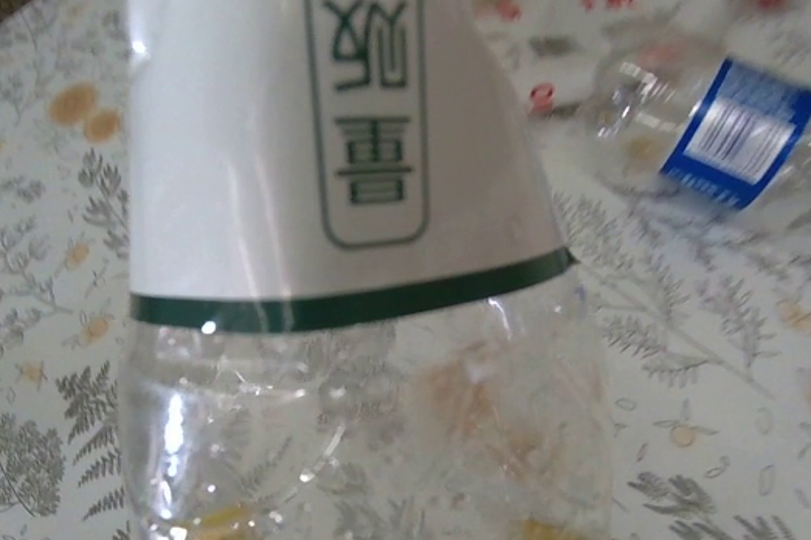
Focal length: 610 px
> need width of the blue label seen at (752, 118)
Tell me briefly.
I'd estimate 4.2 centimeters.
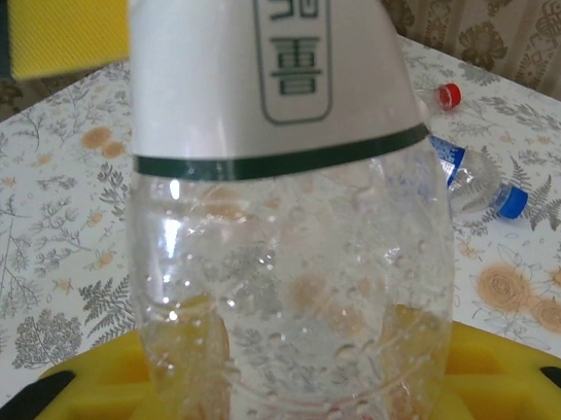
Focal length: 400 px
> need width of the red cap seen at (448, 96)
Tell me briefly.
I'd estimate 2.8 centimeters.
